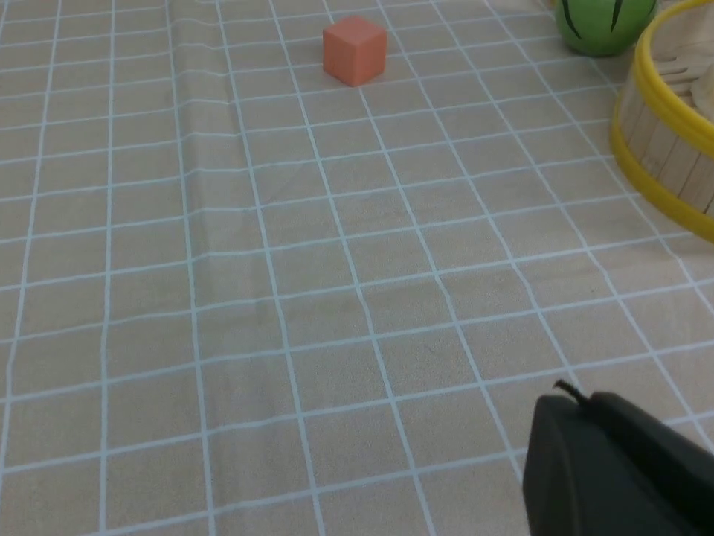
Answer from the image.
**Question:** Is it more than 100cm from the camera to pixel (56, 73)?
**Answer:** nope

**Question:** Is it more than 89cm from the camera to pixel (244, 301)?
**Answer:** nope

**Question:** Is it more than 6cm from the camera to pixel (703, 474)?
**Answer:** yep

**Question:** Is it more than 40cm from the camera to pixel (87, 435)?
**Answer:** nope

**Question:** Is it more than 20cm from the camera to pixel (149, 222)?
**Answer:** yep

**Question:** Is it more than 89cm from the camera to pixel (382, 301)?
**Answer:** nope

